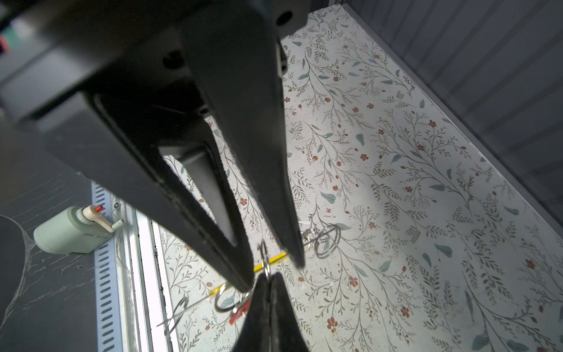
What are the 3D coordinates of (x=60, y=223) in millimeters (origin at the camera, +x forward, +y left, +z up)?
(327, 350, -81)

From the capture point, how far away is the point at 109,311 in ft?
1.158

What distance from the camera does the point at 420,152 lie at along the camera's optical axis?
448 millimetres

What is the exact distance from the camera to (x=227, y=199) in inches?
3.67

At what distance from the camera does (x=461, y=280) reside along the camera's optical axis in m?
0.350

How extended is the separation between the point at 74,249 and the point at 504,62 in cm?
88.0

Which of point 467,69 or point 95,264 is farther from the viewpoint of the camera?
point 467,69

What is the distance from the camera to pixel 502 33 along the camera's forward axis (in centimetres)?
37.9

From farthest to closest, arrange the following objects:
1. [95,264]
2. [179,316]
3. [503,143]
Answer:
[503,143] → [95,264] → [179,316]

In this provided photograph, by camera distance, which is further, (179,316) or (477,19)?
(477,19)

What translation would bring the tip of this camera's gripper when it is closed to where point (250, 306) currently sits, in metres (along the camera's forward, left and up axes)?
(-0.023, 0.006, 0.005)

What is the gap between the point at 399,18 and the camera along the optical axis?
21.67 inches

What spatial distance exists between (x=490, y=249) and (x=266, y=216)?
0.523 m

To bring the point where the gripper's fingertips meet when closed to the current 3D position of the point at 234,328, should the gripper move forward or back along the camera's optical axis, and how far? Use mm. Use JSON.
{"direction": "forward", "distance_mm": 242}

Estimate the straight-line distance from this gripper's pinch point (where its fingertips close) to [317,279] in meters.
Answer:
0.310

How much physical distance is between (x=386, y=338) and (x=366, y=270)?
0.095 m

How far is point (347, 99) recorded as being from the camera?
515 millimetres

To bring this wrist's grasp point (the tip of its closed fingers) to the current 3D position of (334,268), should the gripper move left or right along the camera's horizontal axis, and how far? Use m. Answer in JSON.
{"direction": "right", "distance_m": 0.119}

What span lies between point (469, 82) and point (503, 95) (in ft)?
0.223

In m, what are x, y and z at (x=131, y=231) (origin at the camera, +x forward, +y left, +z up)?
(0.408, 0.289, -0.116)

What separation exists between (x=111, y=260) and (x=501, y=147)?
33.70 inches

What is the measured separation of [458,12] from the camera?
429 millimetres

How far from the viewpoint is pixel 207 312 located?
1.140ft

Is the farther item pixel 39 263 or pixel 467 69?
pixel 467 69

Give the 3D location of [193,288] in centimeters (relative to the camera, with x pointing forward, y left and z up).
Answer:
(36.3, 14.3, -20.2)

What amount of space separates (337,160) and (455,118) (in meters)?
0.324

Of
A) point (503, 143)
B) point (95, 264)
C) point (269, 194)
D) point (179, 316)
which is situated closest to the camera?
point (269, 194)
